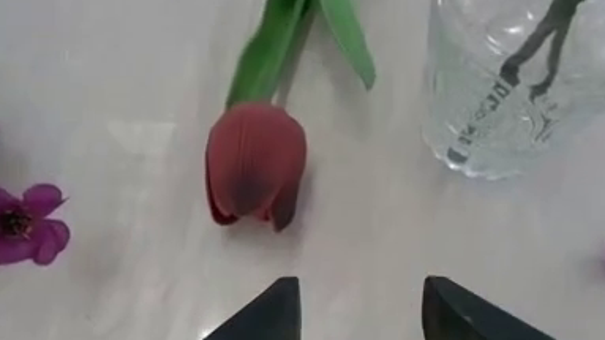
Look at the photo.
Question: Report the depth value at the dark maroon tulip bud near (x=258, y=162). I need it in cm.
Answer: approx. 18.6 centimetres

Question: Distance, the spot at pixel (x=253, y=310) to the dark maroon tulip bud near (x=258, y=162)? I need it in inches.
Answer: approx. 4.0 inches

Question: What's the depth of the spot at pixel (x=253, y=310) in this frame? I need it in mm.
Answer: approx. 87 millimetres

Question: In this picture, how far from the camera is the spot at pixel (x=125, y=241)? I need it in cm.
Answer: approx. 20.1 centimetres

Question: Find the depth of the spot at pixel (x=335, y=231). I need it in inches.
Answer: approx. 7.9 inches

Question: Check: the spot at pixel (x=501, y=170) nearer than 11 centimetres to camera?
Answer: no

